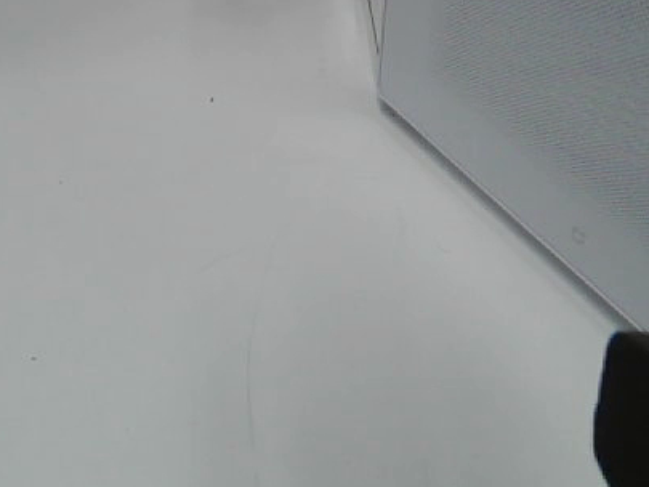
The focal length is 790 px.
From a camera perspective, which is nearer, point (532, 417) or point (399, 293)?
point (532, 417)

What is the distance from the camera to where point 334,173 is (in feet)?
1.66

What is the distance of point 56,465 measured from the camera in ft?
1.24

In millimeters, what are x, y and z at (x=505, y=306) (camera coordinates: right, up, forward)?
(99, -35, 439)

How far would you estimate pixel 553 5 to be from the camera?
36.8cm

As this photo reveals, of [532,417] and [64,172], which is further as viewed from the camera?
[64,172]

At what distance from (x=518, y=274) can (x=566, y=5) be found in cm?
15.4

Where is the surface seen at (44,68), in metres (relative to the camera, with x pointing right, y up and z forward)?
(-0.207, 0.130, 0.580)

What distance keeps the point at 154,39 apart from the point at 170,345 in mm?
281

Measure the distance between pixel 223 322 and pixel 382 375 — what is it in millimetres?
91

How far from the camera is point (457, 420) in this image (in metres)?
0.39

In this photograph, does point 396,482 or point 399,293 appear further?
point 399,293

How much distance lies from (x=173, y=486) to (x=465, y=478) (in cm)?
13.7

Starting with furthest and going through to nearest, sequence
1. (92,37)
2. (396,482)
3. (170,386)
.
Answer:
1. (92,37)
2. (170,386)
3. (396,482)

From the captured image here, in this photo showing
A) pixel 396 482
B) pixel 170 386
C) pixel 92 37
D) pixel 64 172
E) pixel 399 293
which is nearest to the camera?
pixel 396 482

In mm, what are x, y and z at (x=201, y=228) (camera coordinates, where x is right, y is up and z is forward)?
(-75, 9, 476)

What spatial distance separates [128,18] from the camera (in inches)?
24.40

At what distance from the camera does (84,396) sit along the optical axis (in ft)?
1.32

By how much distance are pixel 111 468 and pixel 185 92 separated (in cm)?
28.4

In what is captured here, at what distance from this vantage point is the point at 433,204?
489 millimetres

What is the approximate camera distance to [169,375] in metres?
0.41

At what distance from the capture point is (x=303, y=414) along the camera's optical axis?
396mm

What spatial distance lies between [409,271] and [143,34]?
11.75 inches
